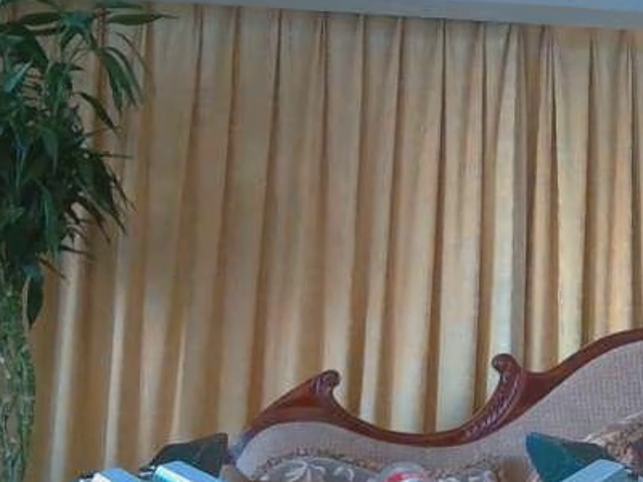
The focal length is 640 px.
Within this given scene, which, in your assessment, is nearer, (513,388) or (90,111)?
(513,388)

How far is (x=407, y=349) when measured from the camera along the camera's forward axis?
2.507 metres

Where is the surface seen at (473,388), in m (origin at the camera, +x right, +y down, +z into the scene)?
(0.605, 0.585, 2.459)

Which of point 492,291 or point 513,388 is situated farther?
point 492,291

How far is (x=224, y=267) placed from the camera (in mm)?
2569

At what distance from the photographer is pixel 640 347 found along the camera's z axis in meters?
1.969

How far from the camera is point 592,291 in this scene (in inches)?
101.19

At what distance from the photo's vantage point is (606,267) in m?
2.586

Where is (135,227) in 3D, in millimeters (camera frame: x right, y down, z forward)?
(-745, -52, 2594)

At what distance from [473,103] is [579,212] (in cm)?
63.2

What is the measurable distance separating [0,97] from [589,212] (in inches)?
85.72

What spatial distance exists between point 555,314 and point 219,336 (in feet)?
4.508

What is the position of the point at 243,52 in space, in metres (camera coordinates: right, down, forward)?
(-0.319, -0.775, 2.706)

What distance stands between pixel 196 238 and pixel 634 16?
6.480ft

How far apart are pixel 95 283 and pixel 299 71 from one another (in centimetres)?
119.9

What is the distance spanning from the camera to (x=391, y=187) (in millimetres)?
2614

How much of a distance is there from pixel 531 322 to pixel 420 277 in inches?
19.58

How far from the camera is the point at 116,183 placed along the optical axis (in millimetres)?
2109

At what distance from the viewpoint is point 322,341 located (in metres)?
2.519

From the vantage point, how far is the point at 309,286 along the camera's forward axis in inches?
100.53
